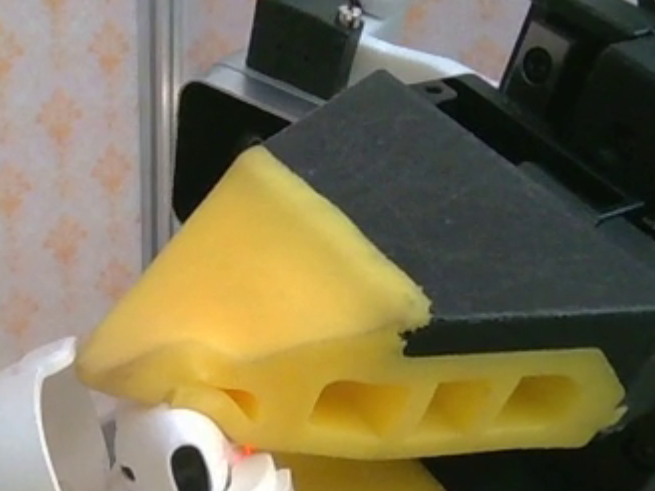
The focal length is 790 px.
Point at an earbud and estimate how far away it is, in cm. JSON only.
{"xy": [174, 458], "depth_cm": 7.8}
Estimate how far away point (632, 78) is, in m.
0.12
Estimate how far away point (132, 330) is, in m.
0.09
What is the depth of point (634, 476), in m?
0.13
